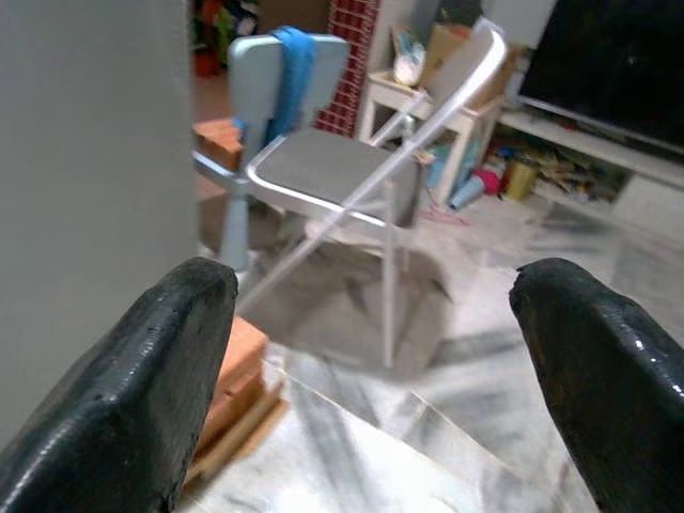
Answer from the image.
Distance between the grey folding chair at (321, 171) and pixel (410, 402) please

Approximately 58.7 centimetres.

How far does pixel (260, 350) lie from the point of view of this shot?

Approximately 85.6 centimetres.

Depth of pixel (462, 394) from the viewer?

Approximately 107.3 centimetres.

Ranking pixel (577, 300) and the grey folding chair at (321, 171) by distance from the camera, which comes out farther?

The grey folding chair at (321, 171).

